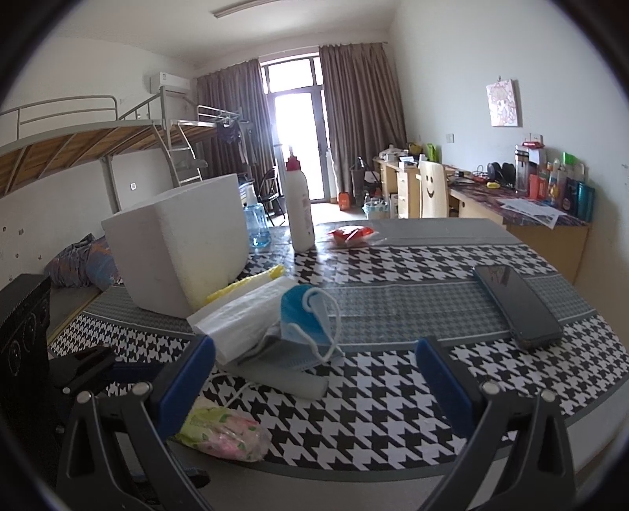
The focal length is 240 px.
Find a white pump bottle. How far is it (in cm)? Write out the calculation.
Position in the image: (298, 204)
Edges: (285, 201), (309, 198)
Size in the image = √((309 - 285)² + (201 - 198)²) = 24 px
Physical size ≈ 4.1 cm
Depth = focal length · physical size / size in the image = 240 · 4.1 / 24 = 41.0 cm
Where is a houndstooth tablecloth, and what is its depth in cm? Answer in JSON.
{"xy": [393, 397], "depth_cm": 16.6}
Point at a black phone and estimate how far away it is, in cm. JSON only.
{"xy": [515, 307], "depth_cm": 20.5}
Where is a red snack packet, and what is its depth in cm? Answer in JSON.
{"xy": [349, 233], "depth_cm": 43.3}
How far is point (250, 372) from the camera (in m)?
0.20
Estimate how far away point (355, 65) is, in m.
2.70
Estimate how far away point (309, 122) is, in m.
3.38
